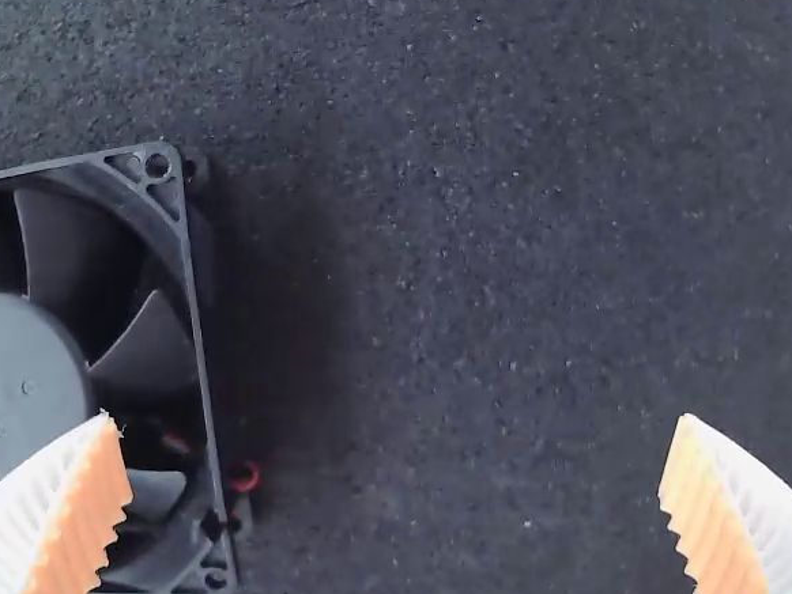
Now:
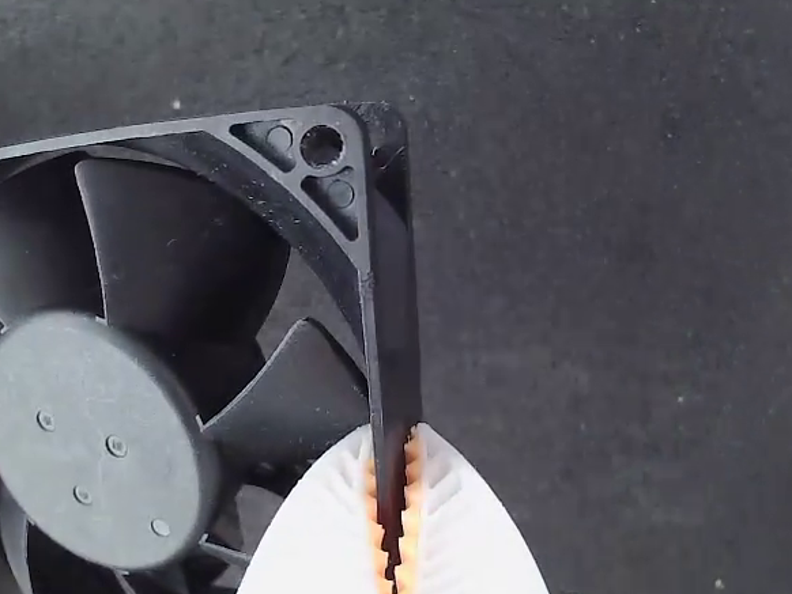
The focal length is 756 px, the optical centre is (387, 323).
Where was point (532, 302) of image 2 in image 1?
[318, 413]
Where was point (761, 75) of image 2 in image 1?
[659, 89]
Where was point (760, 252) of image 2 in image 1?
[643, 334]
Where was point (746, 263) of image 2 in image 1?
[622, 350]
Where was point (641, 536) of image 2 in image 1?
out of view
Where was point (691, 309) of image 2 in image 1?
[542, 414]
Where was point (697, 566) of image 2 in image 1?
out of view
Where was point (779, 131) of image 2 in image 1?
[680, 167]
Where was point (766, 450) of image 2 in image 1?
[644, 572]
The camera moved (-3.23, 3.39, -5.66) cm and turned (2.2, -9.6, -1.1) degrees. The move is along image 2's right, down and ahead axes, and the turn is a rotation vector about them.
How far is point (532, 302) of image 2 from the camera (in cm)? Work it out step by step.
Match in image 1: (318, 413)
Lens distortion: small
With the camera's turn undone = (318, 413) rotated by (-2.2, 9.6, 1.1) degrees = (443, 442)
Parallax in y = 442 − 302 = 140 px
Pixels from centre = 442 − 323 = 119 px
Depth = (focal length × move down − pixels from centre × move ahead) / parallax = (756 × 3.39 − 119 × (-5.66)) / 140 = (2562.84 − (-673.54)) / 140 = 3236.38 / 140 = 23.1 cm
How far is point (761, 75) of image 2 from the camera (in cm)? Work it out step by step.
Match in image 1: (659, 89)
Lens distortion: too large to triangulate
Depth ≈ 20.5 cm
